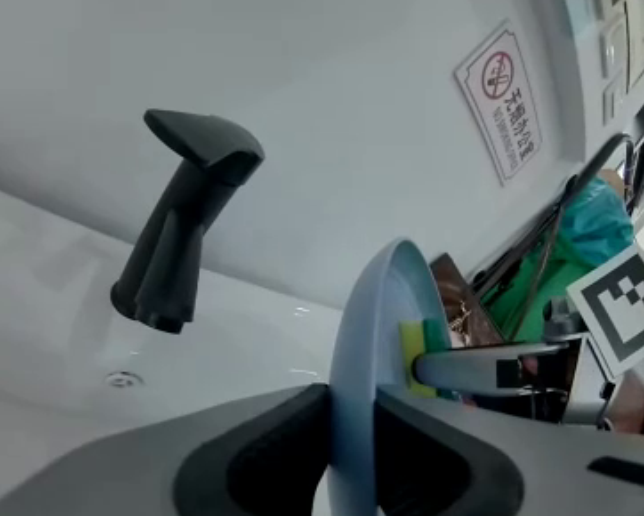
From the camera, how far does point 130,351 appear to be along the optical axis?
0.647 feet

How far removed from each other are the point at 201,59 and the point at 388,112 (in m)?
0.200

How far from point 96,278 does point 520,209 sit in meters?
0.682

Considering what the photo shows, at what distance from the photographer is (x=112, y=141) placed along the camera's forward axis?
0.666 ft

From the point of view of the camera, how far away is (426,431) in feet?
0.211

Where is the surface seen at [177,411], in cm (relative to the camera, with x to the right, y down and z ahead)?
(-14.5, 15.3, 23.1)

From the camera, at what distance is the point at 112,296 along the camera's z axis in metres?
0.206

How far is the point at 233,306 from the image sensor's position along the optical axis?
30.5cm

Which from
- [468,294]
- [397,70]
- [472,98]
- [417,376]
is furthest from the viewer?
[468,294]

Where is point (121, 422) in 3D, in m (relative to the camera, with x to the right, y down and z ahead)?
(-0.206, 0.168, 0.216)

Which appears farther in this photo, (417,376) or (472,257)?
(472,257)

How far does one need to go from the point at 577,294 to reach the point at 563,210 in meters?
0.497

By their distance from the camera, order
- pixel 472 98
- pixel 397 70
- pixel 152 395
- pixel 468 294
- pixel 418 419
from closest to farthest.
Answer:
pixel 418 419 < pixel 152 395 < pixel 397 70 < pixel 472 98 < pixel 468 294

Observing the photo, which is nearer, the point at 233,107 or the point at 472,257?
the point at 233,107

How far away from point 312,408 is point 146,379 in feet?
0.656

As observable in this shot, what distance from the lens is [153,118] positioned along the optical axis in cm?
8.1

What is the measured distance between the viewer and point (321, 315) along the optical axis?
1.366 ft

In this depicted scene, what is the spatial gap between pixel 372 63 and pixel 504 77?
20.8 centimetres

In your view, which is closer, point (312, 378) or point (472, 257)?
point (312, 378)

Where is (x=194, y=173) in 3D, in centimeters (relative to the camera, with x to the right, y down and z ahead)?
(-7.8, -5.1, 15.3)

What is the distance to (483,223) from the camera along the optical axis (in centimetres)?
47.4

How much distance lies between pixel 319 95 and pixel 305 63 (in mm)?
35

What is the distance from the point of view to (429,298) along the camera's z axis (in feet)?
0.725
